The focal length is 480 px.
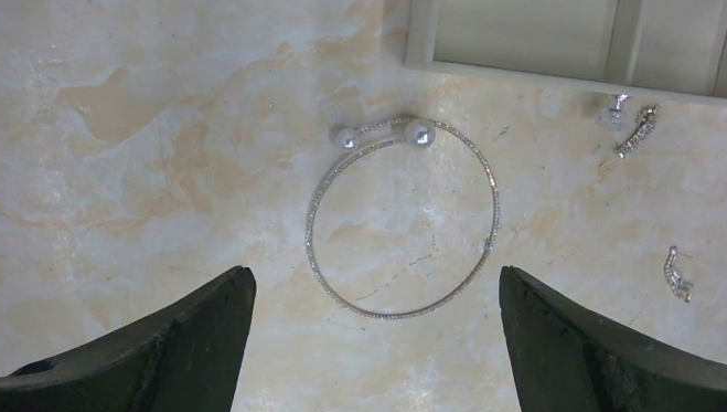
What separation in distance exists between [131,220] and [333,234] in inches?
3.85

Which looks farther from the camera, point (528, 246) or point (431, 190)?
point (528, 246)

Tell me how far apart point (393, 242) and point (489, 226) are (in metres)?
0.057

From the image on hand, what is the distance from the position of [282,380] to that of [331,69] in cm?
17.3

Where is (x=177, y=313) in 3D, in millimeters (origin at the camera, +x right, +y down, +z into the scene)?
(-39, 23, 101)

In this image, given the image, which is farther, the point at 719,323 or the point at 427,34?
the point at 719,323

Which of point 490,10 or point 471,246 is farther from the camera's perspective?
point 471,246

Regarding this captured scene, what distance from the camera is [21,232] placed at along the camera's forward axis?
0.715 feet

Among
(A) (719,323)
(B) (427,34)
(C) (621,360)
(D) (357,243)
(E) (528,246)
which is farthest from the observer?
(A) (719,323)

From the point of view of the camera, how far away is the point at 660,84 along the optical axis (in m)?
0.266

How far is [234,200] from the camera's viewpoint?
0.771 feet

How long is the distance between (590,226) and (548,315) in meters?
0.209

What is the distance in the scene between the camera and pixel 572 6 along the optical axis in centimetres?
24.2

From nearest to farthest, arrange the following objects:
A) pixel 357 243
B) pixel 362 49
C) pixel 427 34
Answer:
pixel 427 34, pixel 362 49, pixel 357 243

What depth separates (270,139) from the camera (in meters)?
0.230

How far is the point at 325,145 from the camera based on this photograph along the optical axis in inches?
9.32

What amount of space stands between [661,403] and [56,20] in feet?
0.778

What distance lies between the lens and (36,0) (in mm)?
193

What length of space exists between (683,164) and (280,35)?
9.84 inches

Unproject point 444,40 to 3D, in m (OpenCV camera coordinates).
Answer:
(0.040, -0.081, 0.233)

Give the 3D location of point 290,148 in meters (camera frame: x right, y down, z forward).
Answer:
(-0.035, -0.028, 0.233)

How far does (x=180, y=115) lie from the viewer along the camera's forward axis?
21.8 centimetres

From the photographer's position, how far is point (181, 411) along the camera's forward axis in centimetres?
9.4
